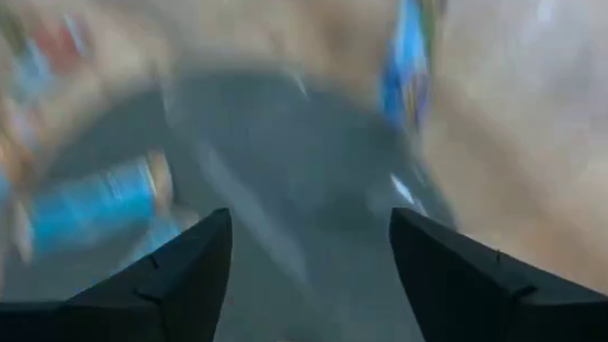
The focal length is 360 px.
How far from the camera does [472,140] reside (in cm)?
25.7

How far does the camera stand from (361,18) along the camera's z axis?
0.894 feet

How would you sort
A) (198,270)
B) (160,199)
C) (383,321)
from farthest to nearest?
(160,199) > (383,321) > (198,270)

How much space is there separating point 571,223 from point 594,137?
60 mm

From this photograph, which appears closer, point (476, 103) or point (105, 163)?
point (476, 103)

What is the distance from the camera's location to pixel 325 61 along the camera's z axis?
0.894ft

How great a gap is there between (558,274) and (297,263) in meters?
0.173

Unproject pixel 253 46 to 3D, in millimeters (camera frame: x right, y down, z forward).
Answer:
(-40, -97, 280)

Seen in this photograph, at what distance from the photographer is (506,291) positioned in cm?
6.6

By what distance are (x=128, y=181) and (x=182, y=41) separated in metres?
0.120

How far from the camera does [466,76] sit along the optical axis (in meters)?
0.261

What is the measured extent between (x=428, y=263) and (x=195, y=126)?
22.7 centimetres

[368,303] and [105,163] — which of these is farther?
[105,163]

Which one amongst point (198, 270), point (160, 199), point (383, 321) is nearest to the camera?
point (198, 270)

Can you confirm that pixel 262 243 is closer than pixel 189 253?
No

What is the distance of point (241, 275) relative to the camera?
265 millimetres

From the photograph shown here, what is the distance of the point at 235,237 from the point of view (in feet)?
0.880

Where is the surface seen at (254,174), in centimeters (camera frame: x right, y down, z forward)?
(-3.7, 0.3, 27.1)

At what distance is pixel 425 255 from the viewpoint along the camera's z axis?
0.094 meters

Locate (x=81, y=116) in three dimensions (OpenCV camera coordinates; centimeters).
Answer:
(-18.5, -4.6, 29.0)

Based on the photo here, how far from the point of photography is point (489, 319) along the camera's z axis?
0.071 m

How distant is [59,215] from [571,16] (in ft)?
1.354

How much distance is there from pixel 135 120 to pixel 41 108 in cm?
9.0
